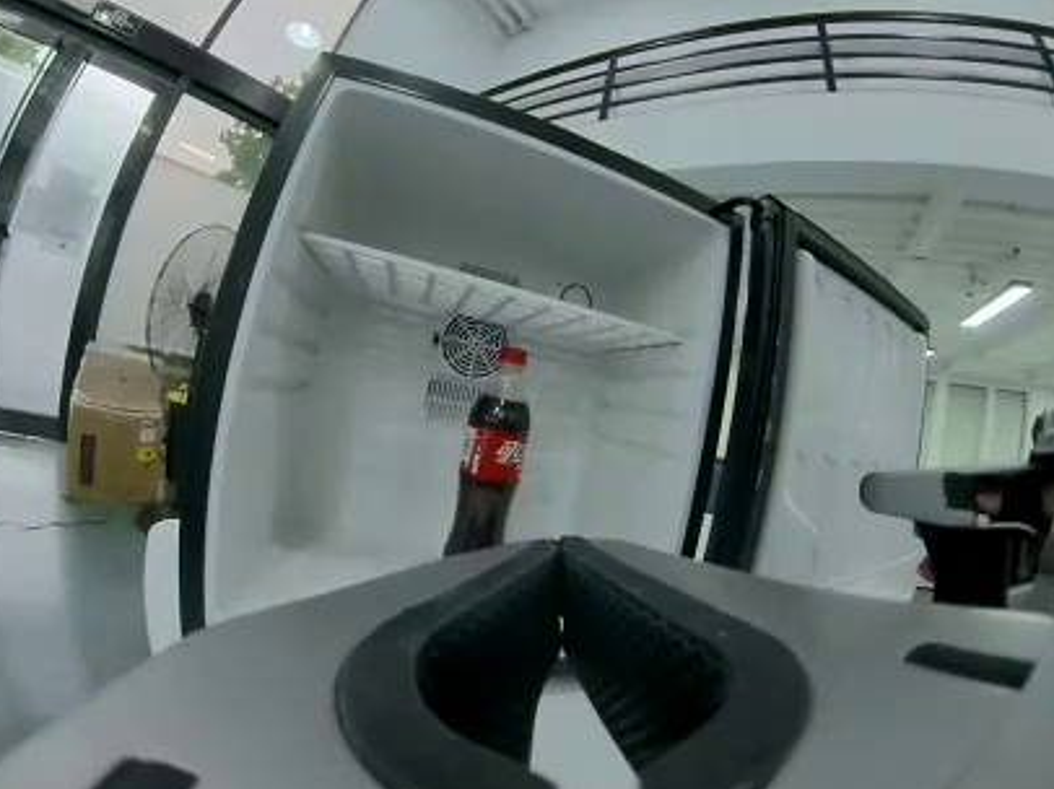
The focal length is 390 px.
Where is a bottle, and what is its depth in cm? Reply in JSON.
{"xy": [497, 429], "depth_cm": 36.4}
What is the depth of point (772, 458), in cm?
30.8
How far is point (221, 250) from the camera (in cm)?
177.0
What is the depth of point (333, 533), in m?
0.391
